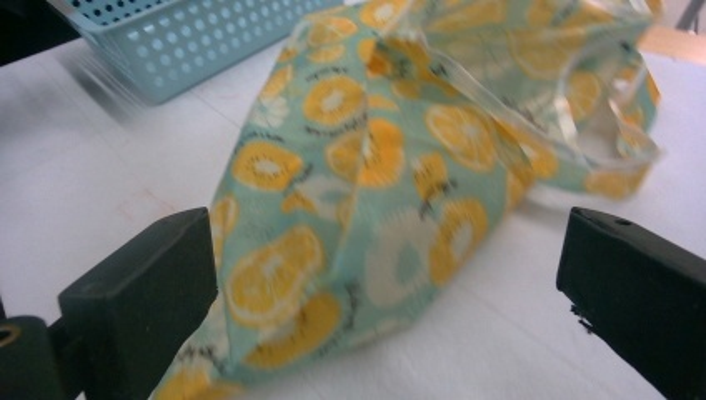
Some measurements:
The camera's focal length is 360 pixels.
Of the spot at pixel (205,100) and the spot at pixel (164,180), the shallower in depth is the spot at pixel (164,180).
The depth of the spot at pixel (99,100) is 15.0 inches.
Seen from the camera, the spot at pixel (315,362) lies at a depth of 7.2 inches.
